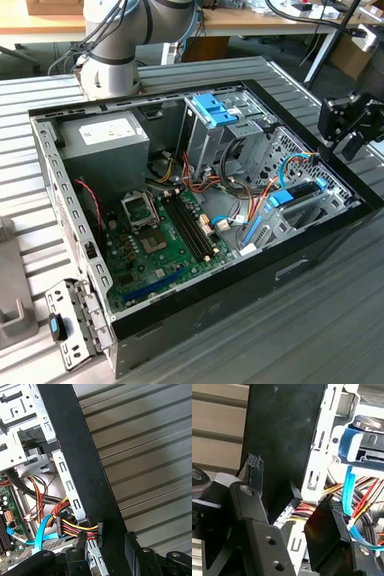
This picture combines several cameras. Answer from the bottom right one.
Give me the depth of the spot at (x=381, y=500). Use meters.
0.373 meters
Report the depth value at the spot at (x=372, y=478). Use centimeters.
32.9 centimeters
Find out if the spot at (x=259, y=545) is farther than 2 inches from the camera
Yes
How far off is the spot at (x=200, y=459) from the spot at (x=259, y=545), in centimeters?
28.5 centimeters
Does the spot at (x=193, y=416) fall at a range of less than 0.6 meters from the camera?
Yes
